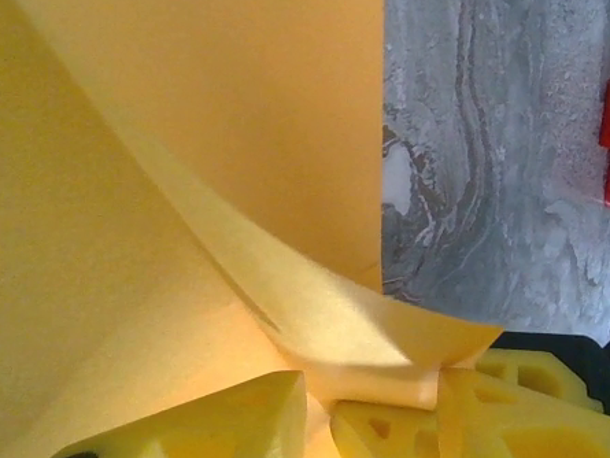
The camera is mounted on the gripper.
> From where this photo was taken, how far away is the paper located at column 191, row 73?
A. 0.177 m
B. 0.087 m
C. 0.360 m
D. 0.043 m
B.
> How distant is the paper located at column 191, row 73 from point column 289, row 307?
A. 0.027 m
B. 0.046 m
B.
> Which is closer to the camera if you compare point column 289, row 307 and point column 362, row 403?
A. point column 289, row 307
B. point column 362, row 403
A.
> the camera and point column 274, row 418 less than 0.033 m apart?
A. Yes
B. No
B.
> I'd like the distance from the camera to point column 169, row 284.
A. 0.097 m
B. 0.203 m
A.
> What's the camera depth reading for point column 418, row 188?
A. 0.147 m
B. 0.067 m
A.
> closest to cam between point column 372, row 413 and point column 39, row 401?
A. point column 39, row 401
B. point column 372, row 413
A.
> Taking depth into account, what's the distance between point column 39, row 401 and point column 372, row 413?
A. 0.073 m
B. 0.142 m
A.
